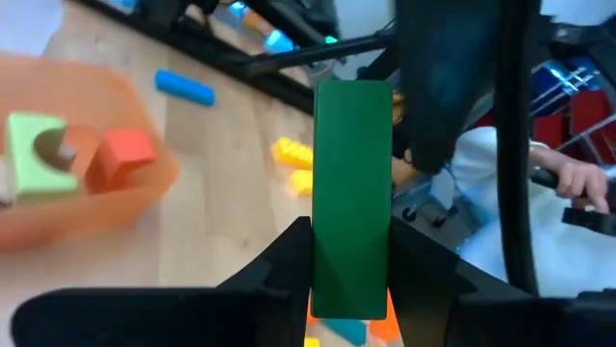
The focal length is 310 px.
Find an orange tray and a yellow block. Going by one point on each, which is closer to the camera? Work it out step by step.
Orange tray: pixel (78, 92), depth ≈ 25.2 cm
Yellow block: pixel (292, 153), depth ≈ 47.9 cm
Depths: 25.2 < 47.9
Answer: orange tray
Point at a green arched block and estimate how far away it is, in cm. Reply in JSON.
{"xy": [41, 183], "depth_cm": 18.8}
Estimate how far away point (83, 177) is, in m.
0.264
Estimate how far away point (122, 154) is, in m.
0.234
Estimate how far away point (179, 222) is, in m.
0.307
